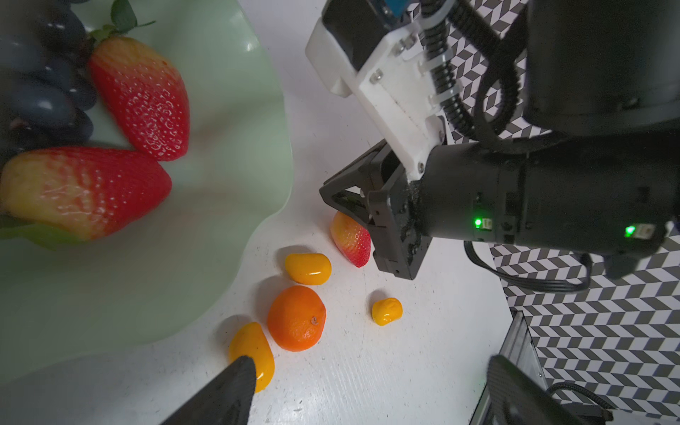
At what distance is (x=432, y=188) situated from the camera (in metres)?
0.14

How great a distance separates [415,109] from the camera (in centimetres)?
12.7

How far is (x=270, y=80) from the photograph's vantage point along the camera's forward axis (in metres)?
0.15

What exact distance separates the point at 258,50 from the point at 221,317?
6.25 inches

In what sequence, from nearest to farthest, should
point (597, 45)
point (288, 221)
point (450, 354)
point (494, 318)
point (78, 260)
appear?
1. point (597, 45)
2. point (78, 260)
3. point (288, 221)
4. point (450, 354)
5. point (494, 318)

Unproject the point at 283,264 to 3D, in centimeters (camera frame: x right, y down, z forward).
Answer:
(-5.7, 3.0, 18.9)

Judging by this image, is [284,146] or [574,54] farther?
[284,146]

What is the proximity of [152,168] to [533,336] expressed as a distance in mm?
744

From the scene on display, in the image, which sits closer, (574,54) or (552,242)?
(574,54)

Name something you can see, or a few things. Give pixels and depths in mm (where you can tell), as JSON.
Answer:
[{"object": "kumquat", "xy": [253, 353]}, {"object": "tangerine", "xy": [296, 318], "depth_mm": 158}, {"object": "mint-green fruit bowl", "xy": [220, 184], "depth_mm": 147}]

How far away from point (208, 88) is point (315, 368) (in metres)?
0.20

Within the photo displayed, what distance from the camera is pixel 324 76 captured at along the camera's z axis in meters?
0.13

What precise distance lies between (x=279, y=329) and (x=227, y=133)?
123mm

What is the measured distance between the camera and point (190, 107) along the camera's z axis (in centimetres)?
15.5

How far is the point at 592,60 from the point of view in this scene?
7.6 centimetres

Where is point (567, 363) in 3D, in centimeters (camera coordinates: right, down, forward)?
(47.4, 29.3, 53.2)

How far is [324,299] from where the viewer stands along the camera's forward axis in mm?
210

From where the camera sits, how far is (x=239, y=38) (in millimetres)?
144
